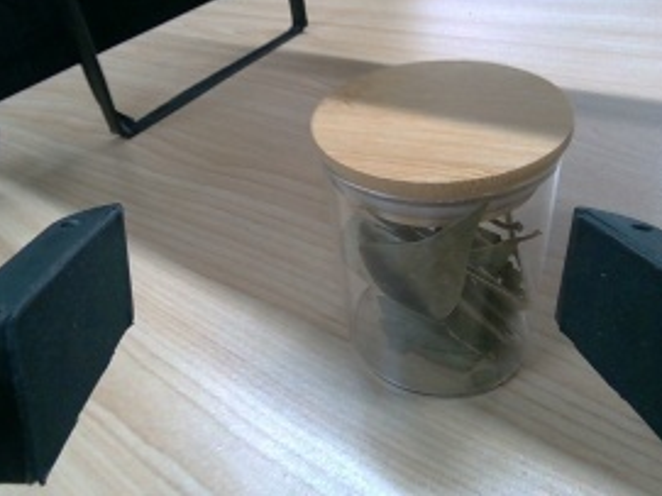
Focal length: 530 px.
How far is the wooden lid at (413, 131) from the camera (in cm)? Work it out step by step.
Actual size ~ 6.3 cm
Endpoints: (313, 131), (570, 131)
Apparent size = 570 - 313 = 257 px
Distance = focal length * actual size / apparent size = 530 * 6.3 / 257 = 13.0 cm
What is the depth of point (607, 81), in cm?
30.7
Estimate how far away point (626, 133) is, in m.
0.27
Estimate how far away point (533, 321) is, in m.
0.18
